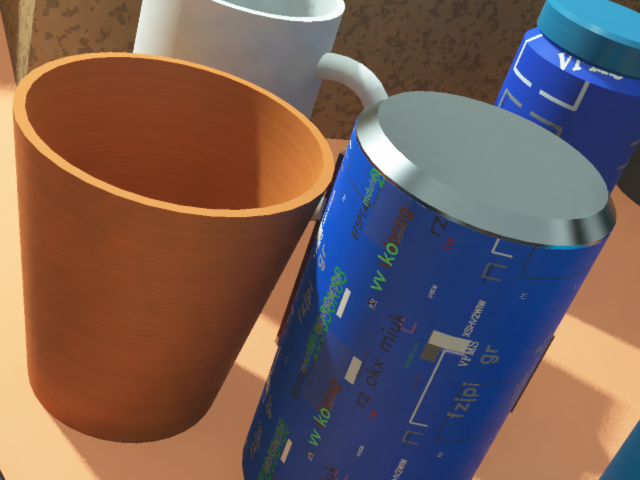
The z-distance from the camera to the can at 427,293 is 19.3 cm.
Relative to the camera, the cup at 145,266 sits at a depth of 21.3 cm.
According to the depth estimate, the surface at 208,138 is 28.0 cm from the camera.
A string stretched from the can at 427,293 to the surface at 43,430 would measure 13.0 cm.
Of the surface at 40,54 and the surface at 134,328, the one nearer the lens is the surface at 134,328.
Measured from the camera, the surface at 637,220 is 50.1 cm away.
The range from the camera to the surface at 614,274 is 43.9 cm.
